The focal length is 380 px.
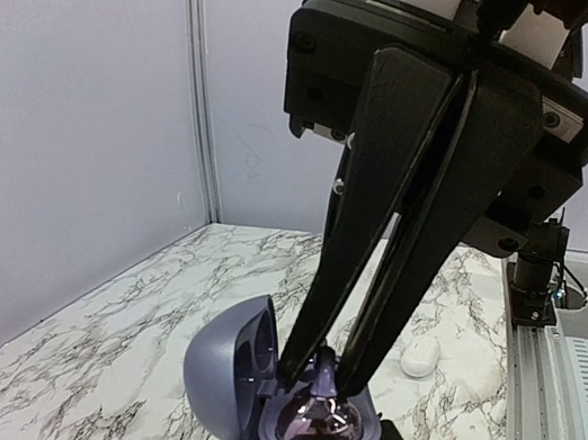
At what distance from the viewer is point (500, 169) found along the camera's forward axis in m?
0.075

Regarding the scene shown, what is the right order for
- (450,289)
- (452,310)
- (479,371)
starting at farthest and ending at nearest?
(450,289), (452,310), (479,371)

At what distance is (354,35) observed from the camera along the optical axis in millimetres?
89

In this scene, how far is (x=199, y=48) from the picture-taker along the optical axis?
0.902m

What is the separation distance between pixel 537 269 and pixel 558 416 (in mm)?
236

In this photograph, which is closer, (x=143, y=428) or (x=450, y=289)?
(x=143, y=428)

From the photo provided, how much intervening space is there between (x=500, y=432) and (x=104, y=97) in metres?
0.850

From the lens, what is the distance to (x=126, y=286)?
66.7 centimetres

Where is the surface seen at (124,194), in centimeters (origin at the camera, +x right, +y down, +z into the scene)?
(-36.6, -5.9, 76.7)

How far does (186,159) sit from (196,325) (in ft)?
1.712

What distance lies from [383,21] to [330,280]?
66 mm

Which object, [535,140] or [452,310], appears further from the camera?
[452,310]

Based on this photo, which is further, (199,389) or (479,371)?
(479,371)

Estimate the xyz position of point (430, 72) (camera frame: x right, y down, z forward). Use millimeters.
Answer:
(31, -34, 78)

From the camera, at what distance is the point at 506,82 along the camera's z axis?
0.263 ft

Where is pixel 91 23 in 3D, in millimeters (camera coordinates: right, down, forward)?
(-413, -402, 631)

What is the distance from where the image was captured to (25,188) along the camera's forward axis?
55.6 cm

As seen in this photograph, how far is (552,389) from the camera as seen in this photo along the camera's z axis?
12.88 inches

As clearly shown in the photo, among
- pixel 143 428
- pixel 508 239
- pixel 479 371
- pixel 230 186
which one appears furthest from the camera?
pixel 230 186

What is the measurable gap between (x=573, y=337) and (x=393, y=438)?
1.632ft

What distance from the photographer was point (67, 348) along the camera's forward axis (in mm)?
483

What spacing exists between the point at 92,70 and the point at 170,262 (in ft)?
1.414

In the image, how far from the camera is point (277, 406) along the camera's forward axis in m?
0.077
